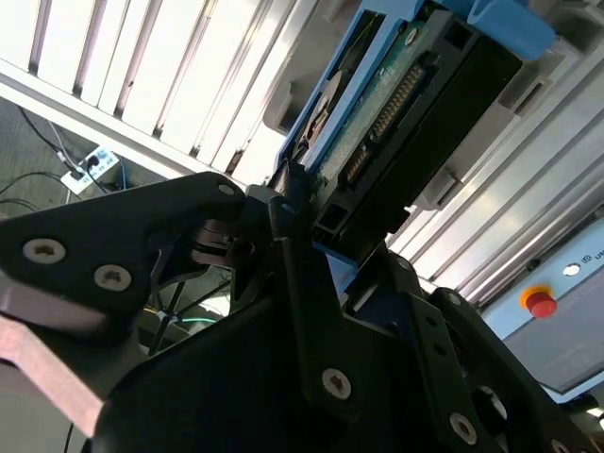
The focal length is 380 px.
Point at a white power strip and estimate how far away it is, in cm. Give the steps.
Position in the image: (108, 159)
Edges: (82, 161), (98, 180)
Size in the image = √((98 − 82)² + (180 − 161)²) = 25 px
Actual size ≈ 8.1 cm
Distance from the camera = focal length × actual size / size in the image = 380 × 8.1 / 25 = 123.1 cm
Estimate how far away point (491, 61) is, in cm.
9.1
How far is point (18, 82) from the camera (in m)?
0.351
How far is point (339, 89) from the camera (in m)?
0.164
